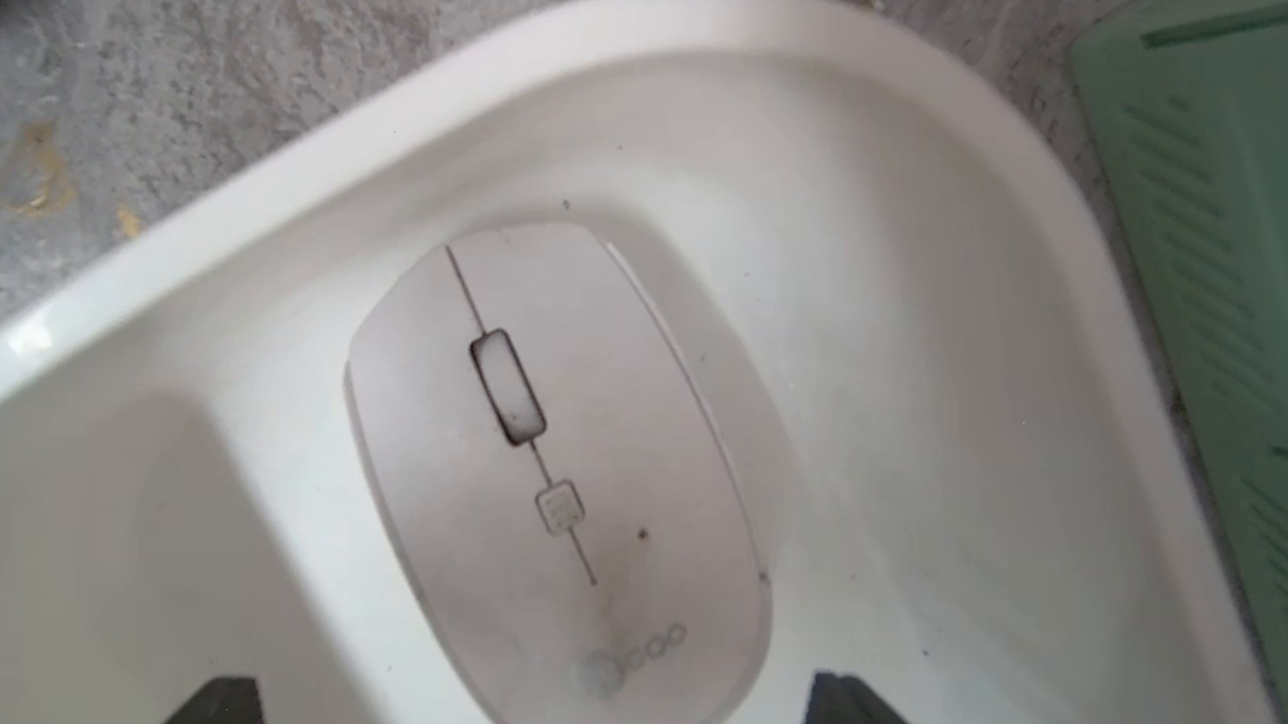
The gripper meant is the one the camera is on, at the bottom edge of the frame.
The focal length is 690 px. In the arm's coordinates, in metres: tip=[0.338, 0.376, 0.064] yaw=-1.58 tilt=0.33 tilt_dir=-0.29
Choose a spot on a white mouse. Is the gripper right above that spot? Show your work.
White mouse: at (555, 489)
Going straight down, the gripper lands at: (546, 551)
Offset right in the picture ≈ 0.002 m
Offset up in the picture ≈ 0.013 m
Picture right, in the arm's axes = (cos(yaw), sin(yaw)) = (cos(-1.58), sin(-1.58)) = (-0.009, -1.000)
Picture up, in the arm's axes = (-sin(yaw), cos(yaw)) = (1.000, -0.009)
Move = offset right * picture right + offset up * picture up = 0.002 * (-0.009, -1.000) + 0.013 * (1.000, -0.009) = (0.013, -0.002) m
Goal = tip + move = (0.338, 0.376) + (0.013, -0.002) = (0.351, 0.374) m
Length of the move = sqrt(0.013^2 + (-0.002)^2) = 0.013 m
Lined up (within 0.02 m)? 0.013 < 0.02, so yes
